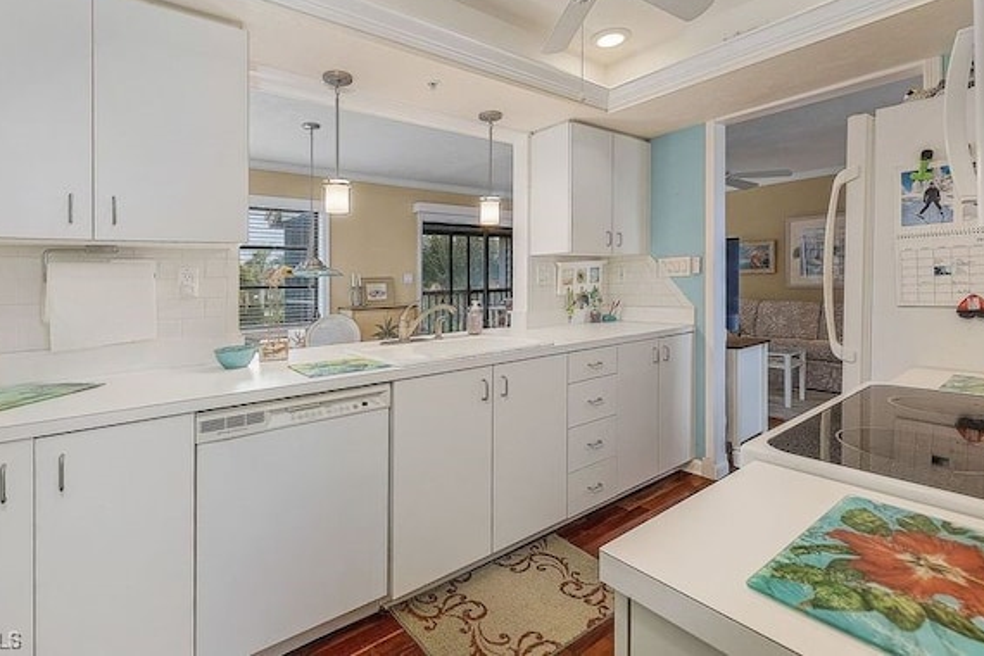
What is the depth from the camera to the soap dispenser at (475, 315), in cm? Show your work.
Edges: (475, 299), (475, 335)
Physical size parallel to the image plane ≈ 20.5 cm
Size in the image = 335 − 299 = 36 px
Focal length ≈ 490 px
Distance = focal length × physical size ÷ size in the image = 490 × 20.5 ÷ 36 = 279.0 cm
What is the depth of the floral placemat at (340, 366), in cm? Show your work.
Edges: (295, 372), (386, 363)
Physical size parallel to the image plane ≈ 34.9 cm
Size in the image = √((386 − 295)² + (372 − 363)²) = 91 px
Distance = focal length × physical size ÷ size in the image = 490 × 34.9 ÷ 91 = 187.9 cm
